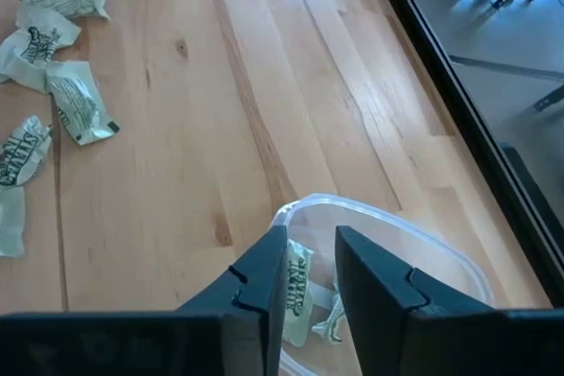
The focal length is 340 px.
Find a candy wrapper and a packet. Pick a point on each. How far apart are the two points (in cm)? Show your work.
Candy wrapper: pixel (3, 175), depth ≈ 16.2 cm
Packet: pixel (87, 121), depth ≈ 19.2 cm
Difference in the image plane ≈ 3.9 cm
Depth difference = 19.2 − 16.2 = 3.0 cm
Total distance = √(difference in the image plane² + depth difference²) = √(3.9² + 3.0²) = 4.9 cm
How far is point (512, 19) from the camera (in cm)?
305.3
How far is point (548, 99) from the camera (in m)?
2.47
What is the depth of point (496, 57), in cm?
253.1
